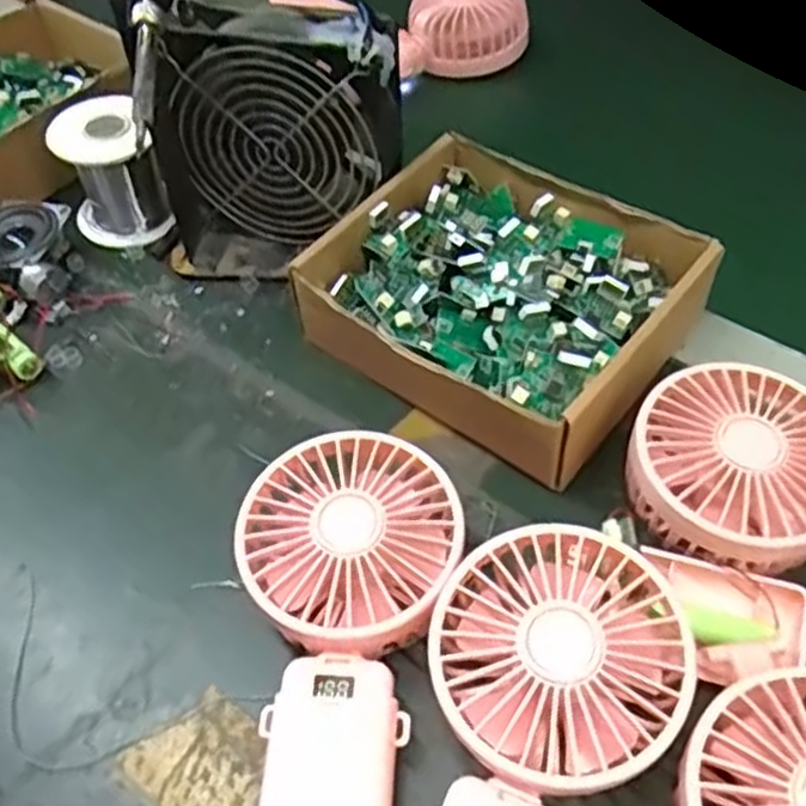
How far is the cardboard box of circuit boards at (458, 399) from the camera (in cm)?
42.7
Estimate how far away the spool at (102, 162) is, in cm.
49.5
